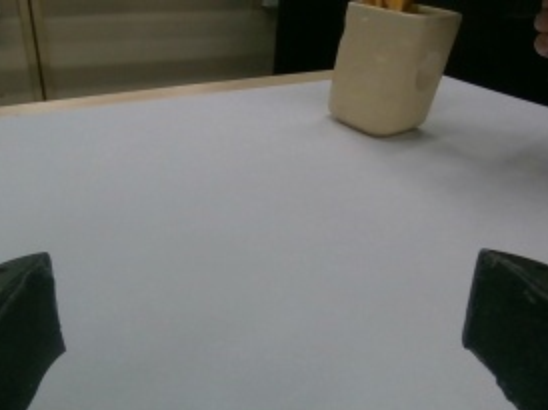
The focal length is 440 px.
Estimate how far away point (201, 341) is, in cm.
20.0
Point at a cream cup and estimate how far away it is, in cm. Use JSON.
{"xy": [391, 65], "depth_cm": 37.9}
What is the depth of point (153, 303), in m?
0.218
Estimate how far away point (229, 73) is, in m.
1.739
